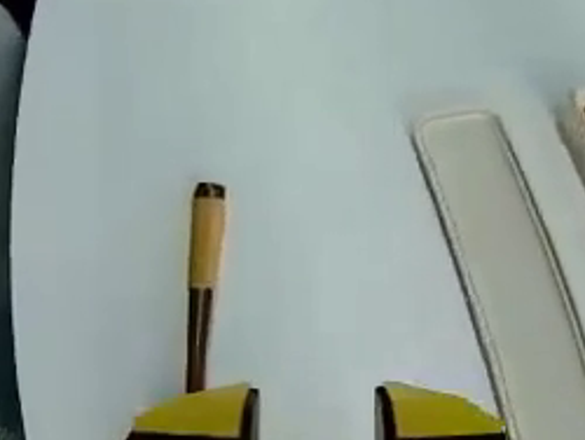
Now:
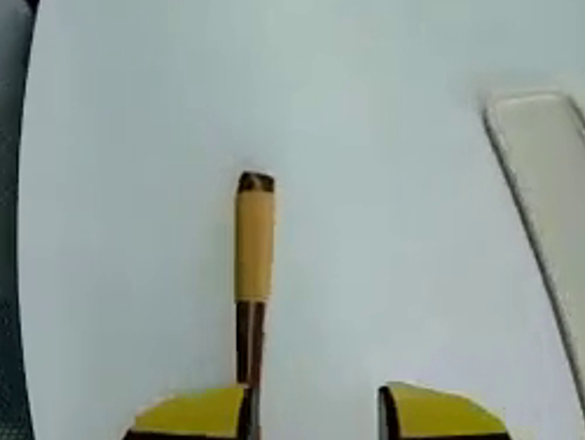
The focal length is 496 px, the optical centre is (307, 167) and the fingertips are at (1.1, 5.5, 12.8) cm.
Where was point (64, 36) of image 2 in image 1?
[53, 64]
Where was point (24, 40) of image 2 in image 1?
[16, 65]
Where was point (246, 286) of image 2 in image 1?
[197, 286]
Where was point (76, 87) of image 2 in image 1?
[60, 109]
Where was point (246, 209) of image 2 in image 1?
[201, 215]
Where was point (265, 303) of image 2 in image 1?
[212, 301]
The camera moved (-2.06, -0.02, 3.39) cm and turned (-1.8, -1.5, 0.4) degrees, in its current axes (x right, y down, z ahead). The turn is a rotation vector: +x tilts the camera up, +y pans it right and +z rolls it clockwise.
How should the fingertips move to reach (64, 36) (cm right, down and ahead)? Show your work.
Same point in image 1: (53, 64)
Lens distortion: too large to triangulate
Estimated depth ≈ 25.0 cm
Right of the camera ≈ -13.8 cm
Down from the camera ≈ -7.4 cm
Offset = (right, down, depth) - fingertips = (-13.8, -7.4, 25.0) - (1.1, 5.5, 12.8) = (-14.9, -12.9, 12.2) cm
Between the fingers? no
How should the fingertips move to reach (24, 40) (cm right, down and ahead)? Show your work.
Same point in image 1: (16, 65)
Lens distortion: too large to triangulate
Estimated depth ≈ 26.3 cm
Right of the camera ≈ -17.5 cm
Down from the camera ≈ -7.8 cm
Offset = (right, down, depth) - fingertips = (-17.5, -7.8, 26.3) - (1.1, 5.5, 12.8) = (-18.6, -13.3, 13.5) cm
Between the fingers? no
